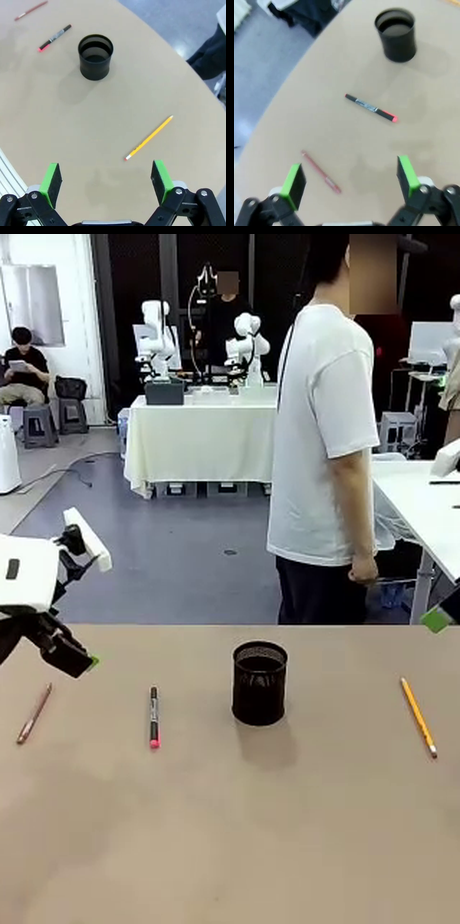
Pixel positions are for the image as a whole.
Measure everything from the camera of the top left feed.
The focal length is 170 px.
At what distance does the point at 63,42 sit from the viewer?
47.3 centimetres

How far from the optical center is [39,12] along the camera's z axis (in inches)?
19.39

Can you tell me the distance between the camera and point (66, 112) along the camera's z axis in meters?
0.43

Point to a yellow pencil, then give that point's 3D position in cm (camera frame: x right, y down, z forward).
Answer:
(148,137), at (9.4, 6.4, 43.3)

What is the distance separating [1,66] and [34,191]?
48.8 cm

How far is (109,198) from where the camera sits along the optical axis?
393 millimetres

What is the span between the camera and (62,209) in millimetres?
373

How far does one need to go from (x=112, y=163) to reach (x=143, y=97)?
19.6cm

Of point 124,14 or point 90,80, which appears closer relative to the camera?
point 90,80

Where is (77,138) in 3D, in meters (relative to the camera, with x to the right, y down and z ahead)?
(-0.089, 0.064, 0.417)

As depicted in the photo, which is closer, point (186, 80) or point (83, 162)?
point (83, 162)

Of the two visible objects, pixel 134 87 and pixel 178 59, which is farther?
pixel 178 59

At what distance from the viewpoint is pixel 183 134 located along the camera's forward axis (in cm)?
45.2

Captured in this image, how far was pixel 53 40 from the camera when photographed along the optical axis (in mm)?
467

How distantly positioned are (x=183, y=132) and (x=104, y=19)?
0.43 meters

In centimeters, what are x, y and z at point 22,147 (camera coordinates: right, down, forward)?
(-23.4, 9.0, 39.6)

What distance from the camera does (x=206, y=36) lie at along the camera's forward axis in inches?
69.56

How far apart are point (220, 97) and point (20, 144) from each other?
1636 millimetres
